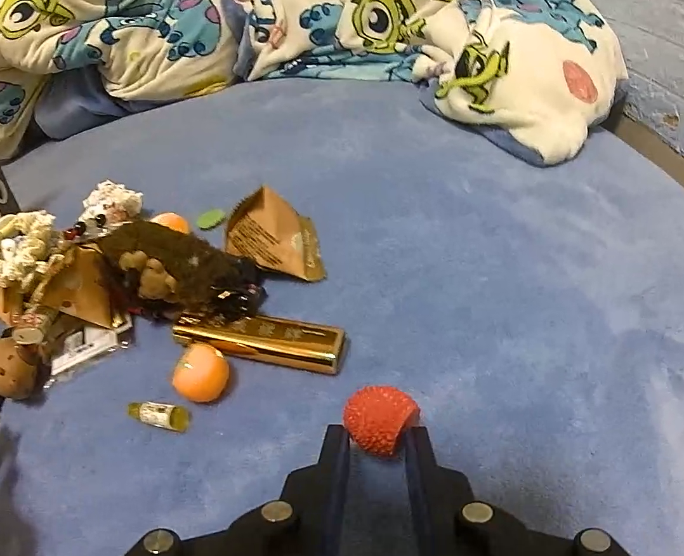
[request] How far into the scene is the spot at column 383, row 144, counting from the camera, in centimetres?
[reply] 32.0
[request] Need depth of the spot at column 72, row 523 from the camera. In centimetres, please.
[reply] 11.0
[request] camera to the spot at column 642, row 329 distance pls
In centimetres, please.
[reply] 15.2
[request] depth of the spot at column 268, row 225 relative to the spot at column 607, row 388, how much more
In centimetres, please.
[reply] 5.5
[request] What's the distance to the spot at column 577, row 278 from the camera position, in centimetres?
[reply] 18.2
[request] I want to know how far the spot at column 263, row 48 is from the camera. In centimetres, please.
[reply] 56.4
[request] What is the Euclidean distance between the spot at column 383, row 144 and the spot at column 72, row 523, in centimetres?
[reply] 33.5
